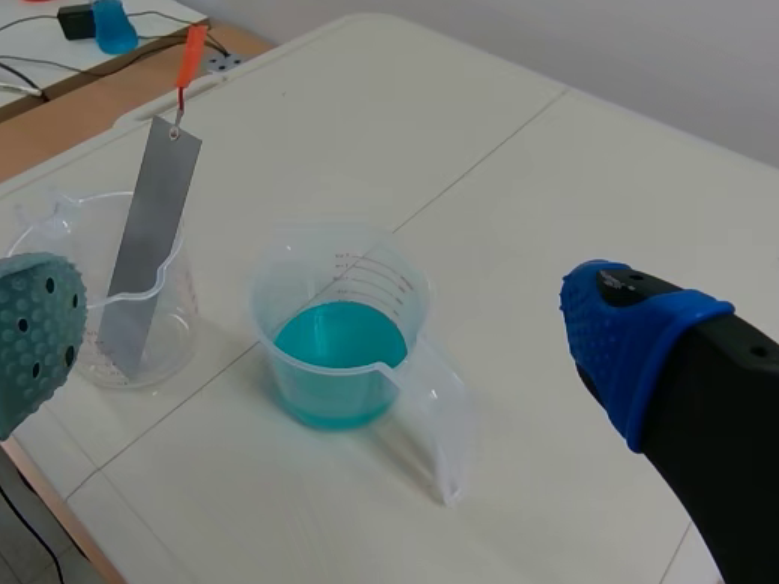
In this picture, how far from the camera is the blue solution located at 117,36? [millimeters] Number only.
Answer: 993
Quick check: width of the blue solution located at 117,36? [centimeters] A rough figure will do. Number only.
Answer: 6
